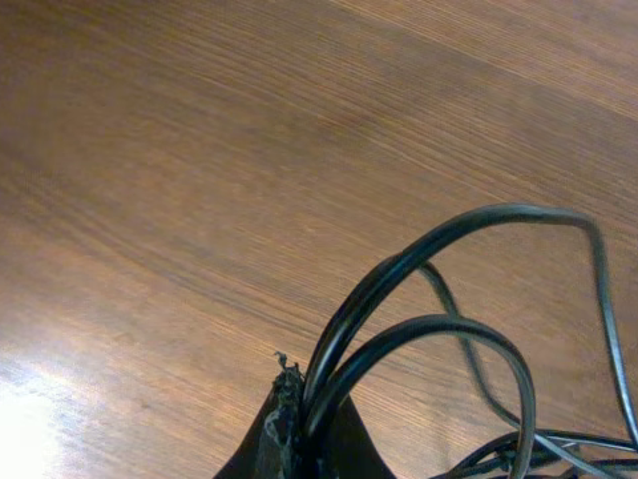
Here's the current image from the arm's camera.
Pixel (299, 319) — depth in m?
0.336

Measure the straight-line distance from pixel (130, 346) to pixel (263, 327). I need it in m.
0.106

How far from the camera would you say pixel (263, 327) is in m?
0.336

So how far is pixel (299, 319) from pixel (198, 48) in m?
0.241

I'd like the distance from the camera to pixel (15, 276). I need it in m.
0.345

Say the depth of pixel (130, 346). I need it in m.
0.337

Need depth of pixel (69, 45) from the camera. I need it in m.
0.366

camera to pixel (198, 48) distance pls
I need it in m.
0.363

